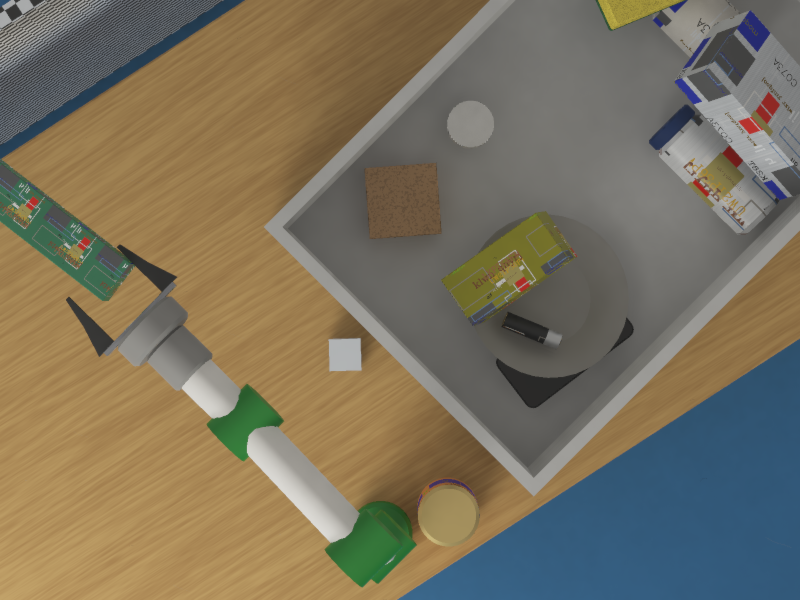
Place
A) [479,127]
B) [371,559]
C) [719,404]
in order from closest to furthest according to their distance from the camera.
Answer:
[371,559], [479,127], [719,404]

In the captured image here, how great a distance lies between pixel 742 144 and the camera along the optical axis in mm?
3495

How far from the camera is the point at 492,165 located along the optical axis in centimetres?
361.2

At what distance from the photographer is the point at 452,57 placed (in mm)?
3466

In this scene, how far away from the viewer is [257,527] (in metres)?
3.620

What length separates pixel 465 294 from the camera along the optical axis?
136.97 inches

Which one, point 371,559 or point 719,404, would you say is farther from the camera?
point 719,404

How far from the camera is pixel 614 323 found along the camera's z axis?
3.586 meters

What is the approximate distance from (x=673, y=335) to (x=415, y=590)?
1013mm

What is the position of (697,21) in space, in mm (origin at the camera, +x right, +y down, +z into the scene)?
(320, -300, 3538)

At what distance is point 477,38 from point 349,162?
0.727 feet

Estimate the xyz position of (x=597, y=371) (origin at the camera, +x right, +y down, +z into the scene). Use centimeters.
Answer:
(21.7, 7.9, 361.5)

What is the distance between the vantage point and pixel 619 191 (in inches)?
142.21

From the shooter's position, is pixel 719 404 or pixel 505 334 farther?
pixel 719 404

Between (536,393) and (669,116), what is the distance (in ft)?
1.108

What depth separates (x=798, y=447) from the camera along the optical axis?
4.383 m

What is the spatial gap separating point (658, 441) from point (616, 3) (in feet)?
3.389
